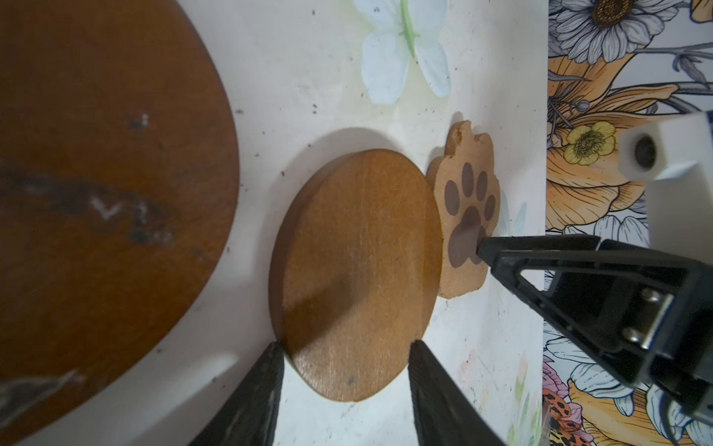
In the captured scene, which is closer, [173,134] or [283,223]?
[173,134]

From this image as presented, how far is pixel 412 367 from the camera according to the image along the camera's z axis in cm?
9.1

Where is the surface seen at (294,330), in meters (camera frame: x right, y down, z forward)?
(-0.019, 0.038, 0.089)

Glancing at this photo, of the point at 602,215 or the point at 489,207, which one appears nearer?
the point at 489,207

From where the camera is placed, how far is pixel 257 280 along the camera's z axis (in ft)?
0.296

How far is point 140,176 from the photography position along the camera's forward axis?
6.0cm

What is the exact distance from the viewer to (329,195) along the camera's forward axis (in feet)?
0.318

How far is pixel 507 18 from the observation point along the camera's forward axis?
0.238 metres

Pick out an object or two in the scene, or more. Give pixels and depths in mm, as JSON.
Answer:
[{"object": "brown disc coaster", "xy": [359, 251], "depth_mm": 109}]

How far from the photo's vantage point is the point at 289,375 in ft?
0.333

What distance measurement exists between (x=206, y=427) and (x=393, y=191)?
0.334ft

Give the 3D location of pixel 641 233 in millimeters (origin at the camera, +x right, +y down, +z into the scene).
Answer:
(438, 26, 372)

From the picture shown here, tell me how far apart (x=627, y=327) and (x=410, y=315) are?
0.367 ft

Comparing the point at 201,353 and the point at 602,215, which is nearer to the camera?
the point at 201,353

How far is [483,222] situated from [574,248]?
2.36 inches

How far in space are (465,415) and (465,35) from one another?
0.217 m

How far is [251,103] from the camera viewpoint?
0.087m

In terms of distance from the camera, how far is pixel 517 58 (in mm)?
264
